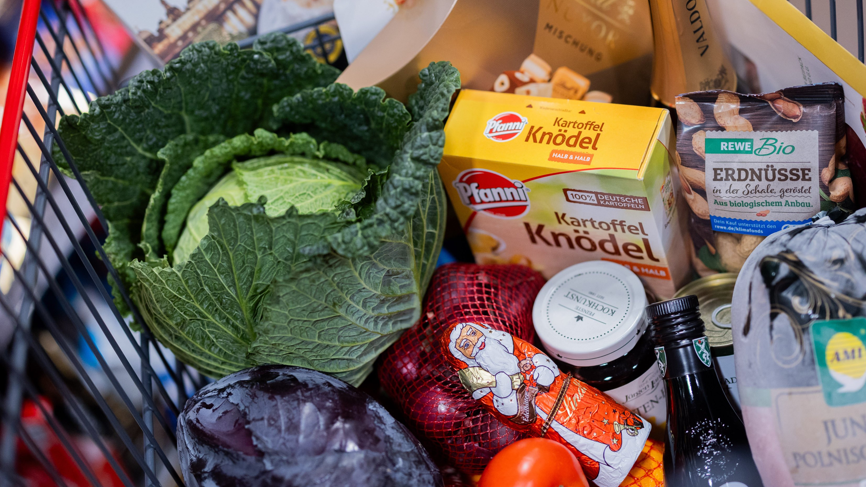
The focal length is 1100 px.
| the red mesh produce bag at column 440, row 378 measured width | 12.1 cm |
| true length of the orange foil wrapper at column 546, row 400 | 14.2 cm |
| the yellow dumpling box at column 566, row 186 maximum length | 16.1 cm |
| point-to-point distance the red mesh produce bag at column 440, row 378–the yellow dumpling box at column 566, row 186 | 14.9 cm |
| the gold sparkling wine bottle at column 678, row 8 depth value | 71.9 cm |
